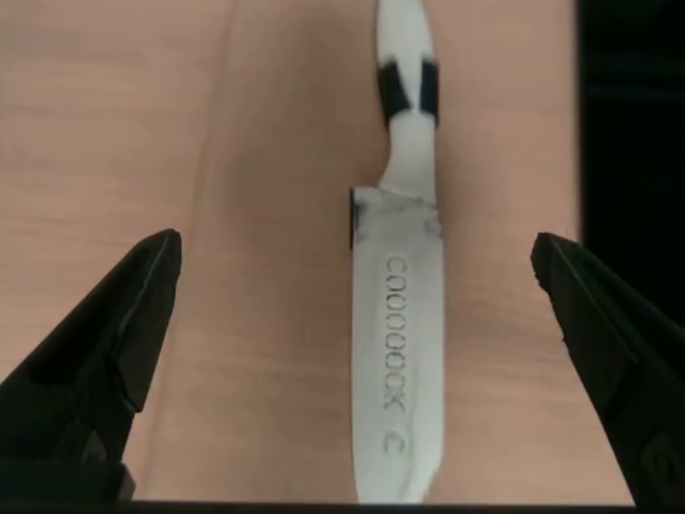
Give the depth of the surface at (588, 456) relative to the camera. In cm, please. About 20.5 cm.
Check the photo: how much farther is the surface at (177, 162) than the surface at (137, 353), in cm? About 15.0 cm.
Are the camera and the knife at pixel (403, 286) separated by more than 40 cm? No.
